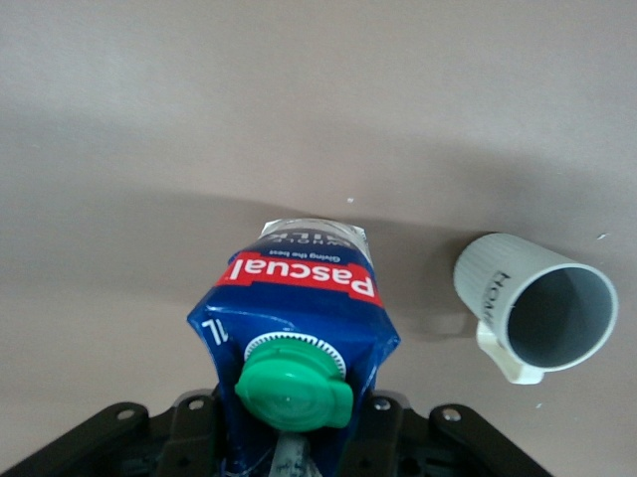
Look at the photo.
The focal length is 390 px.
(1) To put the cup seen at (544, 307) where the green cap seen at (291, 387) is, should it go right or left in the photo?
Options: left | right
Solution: left
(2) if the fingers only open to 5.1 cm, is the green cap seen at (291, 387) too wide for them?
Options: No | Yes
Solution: No
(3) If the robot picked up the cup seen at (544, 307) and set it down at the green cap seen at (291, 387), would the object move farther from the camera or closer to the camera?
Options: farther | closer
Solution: closer
